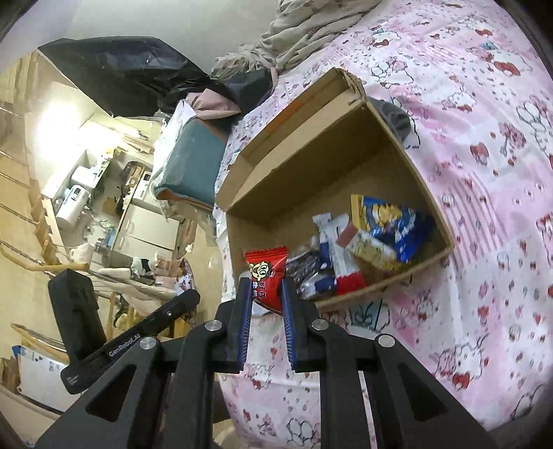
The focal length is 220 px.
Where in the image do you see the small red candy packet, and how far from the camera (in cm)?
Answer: (267, 273), 13.0 centimeters
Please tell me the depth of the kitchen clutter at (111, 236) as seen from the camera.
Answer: ~203.7 centimeters
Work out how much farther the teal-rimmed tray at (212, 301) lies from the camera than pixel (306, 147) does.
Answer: I don't see a teal-rimmed tray.
